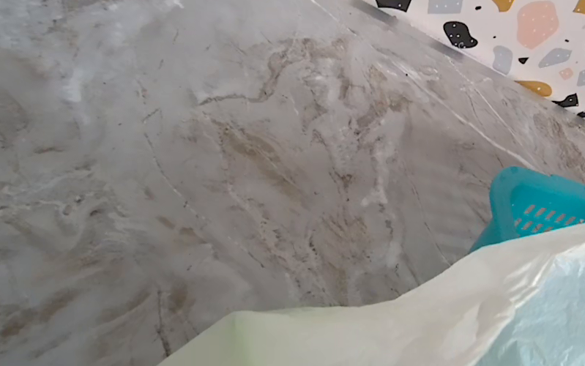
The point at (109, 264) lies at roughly 28.3 cm from the camera.
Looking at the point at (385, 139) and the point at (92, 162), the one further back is the point at (385, 139).
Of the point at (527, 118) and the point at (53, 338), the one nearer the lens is the point at (53, 338).
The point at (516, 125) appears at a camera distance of 50.1 cm.
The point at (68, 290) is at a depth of 27.2 cm.
